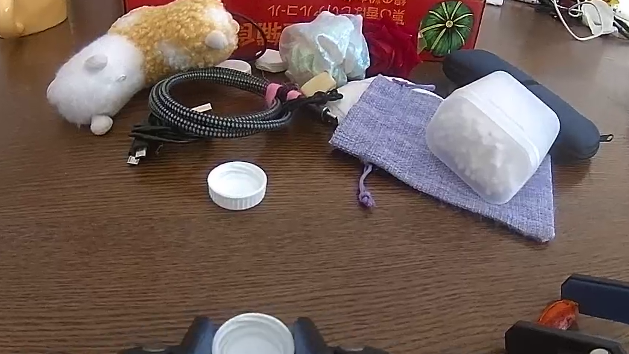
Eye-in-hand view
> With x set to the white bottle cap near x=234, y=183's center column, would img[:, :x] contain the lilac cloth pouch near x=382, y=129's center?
no
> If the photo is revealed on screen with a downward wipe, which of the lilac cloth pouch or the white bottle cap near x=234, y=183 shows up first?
the lilac cloth pouch
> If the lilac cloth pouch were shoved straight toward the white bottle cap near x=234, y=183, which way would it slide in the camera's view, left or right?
left
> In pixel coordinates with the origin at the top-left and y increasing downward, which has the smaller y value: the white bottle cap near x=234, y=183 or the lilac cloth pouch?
the lilac cloth pouch
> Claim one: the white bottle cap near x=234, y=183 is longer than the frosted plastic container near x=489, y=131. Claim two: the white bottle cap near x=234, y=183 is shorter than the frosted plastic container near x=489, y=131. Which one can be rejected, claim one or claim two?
claim one
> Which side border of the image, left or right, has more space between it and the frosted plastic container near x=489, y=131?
left
